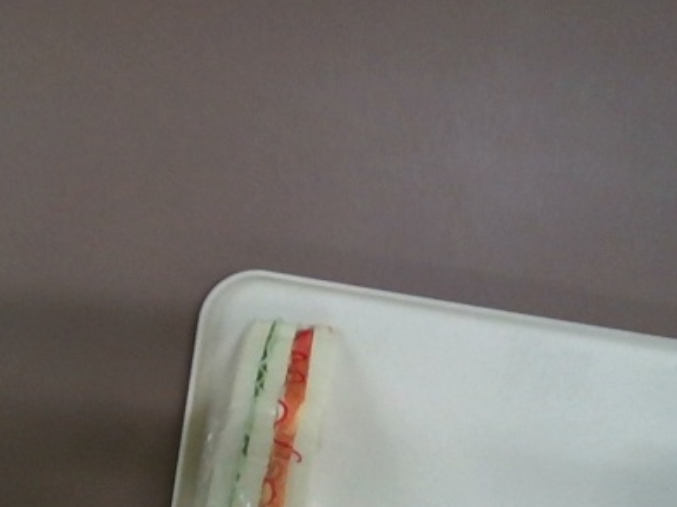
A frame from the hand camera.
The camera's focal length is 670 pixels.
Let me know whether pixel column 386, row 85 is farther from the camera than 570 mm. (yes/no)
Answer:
no
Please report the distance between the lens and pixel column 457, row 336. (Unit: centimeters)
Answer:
40.2 cm
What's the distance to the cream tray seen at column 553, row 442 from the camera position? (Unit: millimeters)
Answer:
407 mm
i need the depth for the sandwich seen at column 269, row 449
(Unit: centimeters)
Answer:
39.1 cm
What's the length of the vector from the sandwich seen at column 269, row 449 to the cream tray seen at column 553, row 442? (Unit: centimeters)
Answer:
17.2 cm
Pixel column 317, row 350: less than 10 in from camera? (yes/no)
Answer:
no
